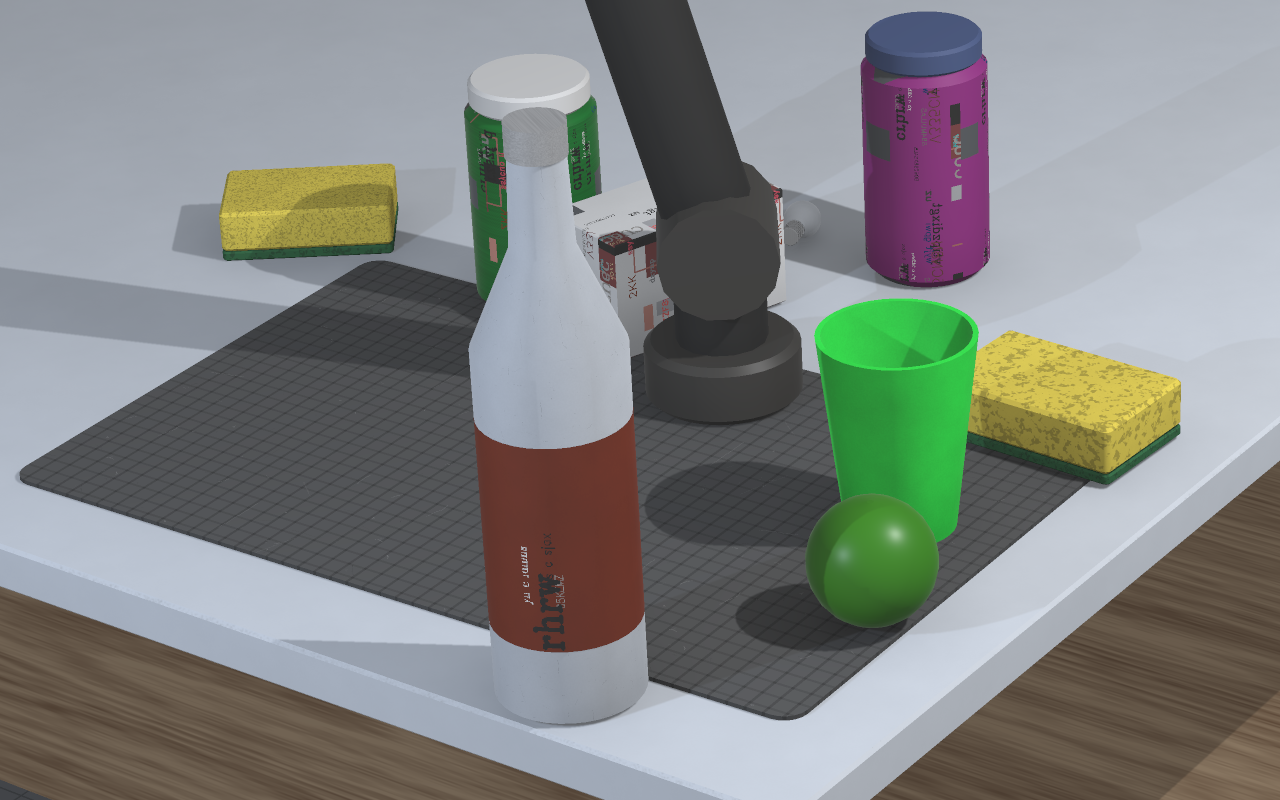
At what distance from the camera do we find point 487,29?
2.862 m

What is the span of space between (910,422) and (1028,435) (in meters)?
0.134

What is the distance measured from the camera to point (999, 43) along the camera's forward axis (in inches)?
110.04

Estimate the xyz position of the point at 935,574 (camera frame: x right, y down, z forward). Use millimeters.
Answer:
(147, 87, 2094)

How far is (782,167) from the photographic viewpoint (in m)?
2.631

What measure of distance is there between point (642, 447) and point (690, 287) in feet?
0.301

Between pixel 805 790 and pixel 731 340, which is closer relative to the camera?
pixel 805 790

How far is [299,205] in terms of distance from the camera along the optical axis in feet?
8.330

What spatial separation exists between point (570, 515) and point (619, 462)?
3.4 cm

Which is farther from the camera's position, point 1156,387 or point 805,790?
point 1156,387

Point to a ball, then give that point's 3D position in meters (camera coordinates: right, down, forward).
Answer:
(872, 560), at (0.114, 0.079, 2.071)

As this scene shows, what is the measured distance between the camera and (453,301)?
2.476 meters

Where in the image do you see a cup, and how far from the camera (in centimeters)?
[900, 401], 213.2 centimeters

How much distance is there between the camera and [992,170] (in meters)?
2.611

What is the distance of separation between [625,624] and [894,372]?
202 millimetres

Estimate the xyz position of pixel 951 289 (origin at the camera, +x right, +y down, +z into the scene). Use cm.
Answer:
(18.2, -6.4, 246.2)

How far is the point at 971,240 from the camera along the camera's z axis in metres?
2.456

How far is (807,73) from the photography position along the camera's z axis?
2.765 meters

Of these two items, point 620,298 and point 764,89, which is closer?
point 620,298
